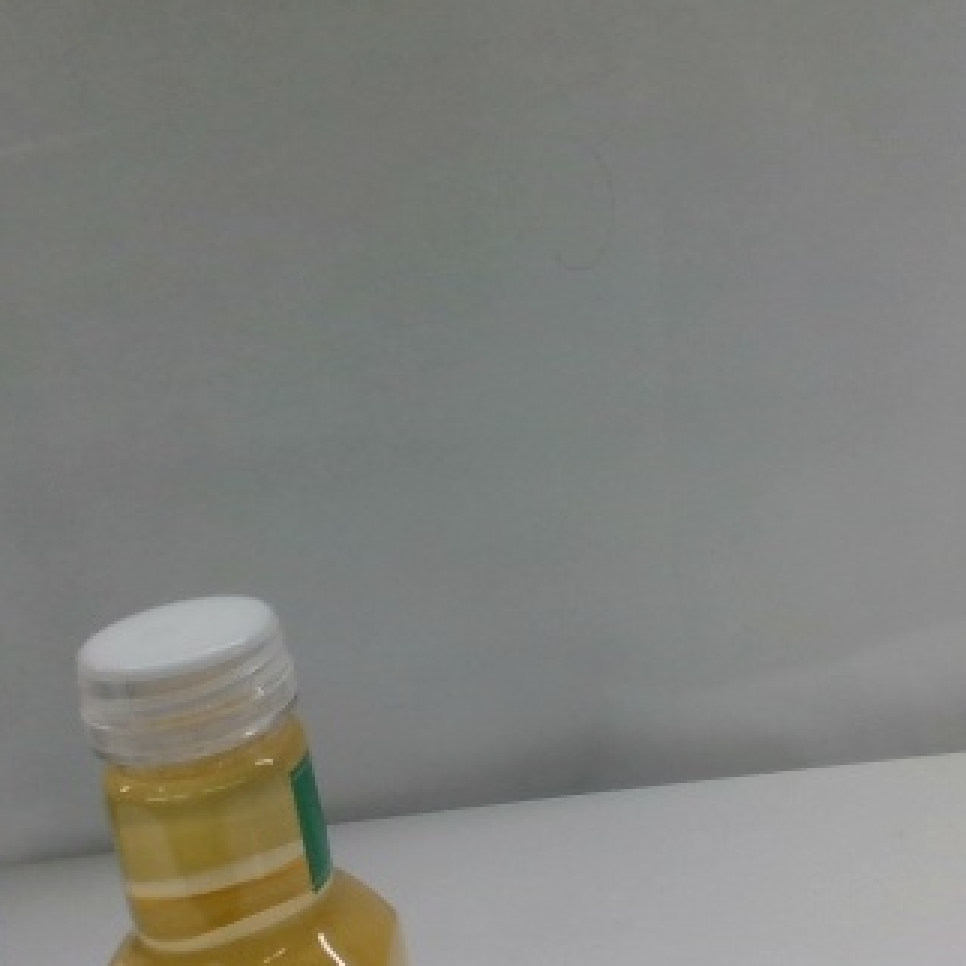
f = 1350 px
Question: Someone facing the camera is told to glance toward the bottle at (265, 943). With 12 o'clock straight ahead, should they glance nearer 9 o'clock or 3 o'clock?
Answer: 3 o'clock

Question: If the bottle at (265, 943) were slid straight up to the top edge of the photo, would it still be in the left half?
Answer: yes

